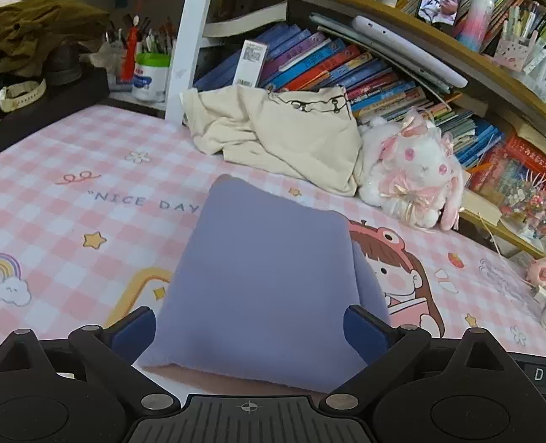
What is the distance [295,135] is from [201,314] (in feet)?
1.256

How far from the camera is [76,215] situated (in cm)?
30.4

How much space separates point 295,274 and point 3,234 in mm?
308

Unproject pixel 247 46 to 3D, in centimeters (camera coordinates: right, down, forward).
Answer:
(-3.9, -30.3, 48.3)

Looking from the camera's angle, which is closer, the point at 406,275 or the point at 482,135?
the point at 406,275

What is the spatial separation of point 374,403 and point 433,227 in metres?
0.556

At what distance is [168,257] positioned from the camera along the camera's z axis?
0.303m

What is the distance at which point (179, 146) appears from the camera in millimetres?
492

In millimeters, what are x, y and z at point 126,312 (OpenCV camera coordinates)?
(-124, 77, 239)

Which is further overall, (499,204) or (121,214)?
(499,204)

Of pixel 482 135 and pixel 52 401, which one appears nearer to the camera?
pixel 52 401

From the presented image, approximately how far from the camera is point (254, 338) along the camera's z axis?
204mm

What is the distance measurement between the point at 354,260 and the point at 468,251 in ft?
1.208

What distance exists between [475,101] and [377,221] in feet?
1.296

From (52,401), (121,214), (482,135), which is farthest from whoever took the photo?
(482,135)

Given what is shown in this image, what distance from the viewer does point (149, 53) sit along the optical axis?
1.955 ft

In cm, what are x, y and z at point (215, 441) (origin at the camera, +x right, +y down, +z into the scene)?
(-1.0, 4.0, 4.7)

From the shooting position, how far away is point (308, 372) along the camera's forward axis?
192 mm

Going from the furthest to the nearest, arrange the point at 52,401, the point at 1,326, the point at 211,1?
1. the point at 211,1
2. the point at 1,326
3. the point at 52,401

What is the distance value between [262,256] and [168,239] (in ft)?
0.376

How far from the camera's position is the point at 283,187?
0.480 metres

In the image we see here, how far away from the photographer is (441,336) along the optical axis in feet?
1.067

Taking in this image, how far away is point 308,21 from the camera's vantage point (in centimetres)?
52.4
